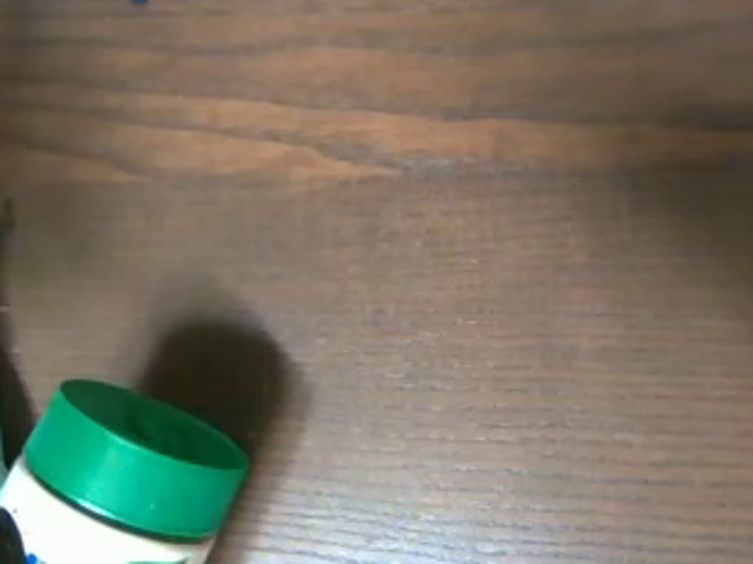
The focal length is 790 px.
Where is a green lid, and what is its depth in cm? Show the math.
Pixel: (142, 465)
Opposite edges: (43, 414), (226, 505)
Span in pixels = sqrt((226 - 43)^2 + (505 - 414)^2) = 204 px
Real span ≈ 6.2 cm
Distance = focal length * real span / span in pixels = 790 * 6.2 / 204 = 24.0 cm
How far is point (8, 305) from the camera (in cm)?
31.5
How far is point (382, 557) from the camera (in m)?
0.268
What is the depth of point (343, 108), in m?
0.298
